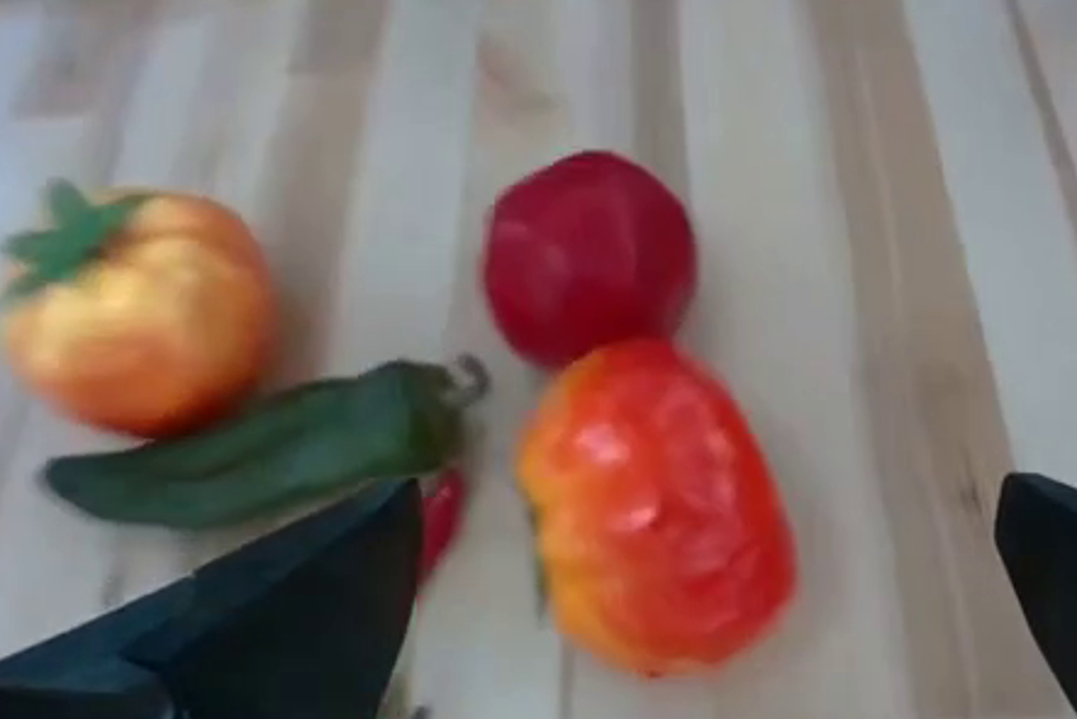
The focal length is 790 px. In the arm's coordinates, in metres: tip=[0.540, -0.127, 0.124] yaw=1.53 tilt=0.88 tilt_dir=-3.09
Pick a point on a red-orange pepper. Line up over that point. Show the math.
Red-orange pepper: at (651, 505)
Going straight down, the gripper lands at: (722, 622)
Error right in the image ≈ -0.013 m
Error up in the image ≈ 0.021 m
Image right, in the arm's axes = (cos(yaw), sin(yaw)) = (cos(1.53), sin(1.53)) = (0.041, 0.999)
Image up, in the arm's axes = (-sin(yaw), cos(yaw)) = (-0.999, 0.041)
Move = error right * image right + error up * image up = -0.013 * (0.041, 0.999) + 0.021 * (-0.999, 0.041) = (-0.022, -0.012) m
New position = tip + move = (0.540, -0.127) + (-0.022, -0.012) = (0.518, -0.139) m
Distance to move = sqrt((-0.022)^2 + (-0.012)^2) = 0.025 m
Lined up already (within 0.02 m)? 0.025 >= 0.02, so no
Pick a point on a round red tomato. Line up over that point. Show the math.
Round red tomato: at (590, 249)
Going straight down, the gripper lands at: (722, 622)
Error right in the image ≈ -0.031 m
Error up in the image ≈ 0.101 m
Image right, in the arm's axes = (cos(yaw), sin(yaw)) = (cos(1.53), sin(1.53)) = (0.041, 0.999)
Image up, in the arm's axes = (-sin(yaw), cos(yaw)) = (-0.999, 0.041)
Move = error right * image right + error up * image up = -0.031 * (0.041, 0.999) + 0.101 * (-0.999, 0.041) = (-0.102, -0.027) m
New position = tip + move = (0.540, -0.127) + (-0.102, -0.027) = (0.438, -0.154) m
Distance to move = sqrt((-0.102)^2 + (-0.027)^2) = 0.106 m
Lined up already (within 0.02 m)? 0.106 >= 0.02, so no
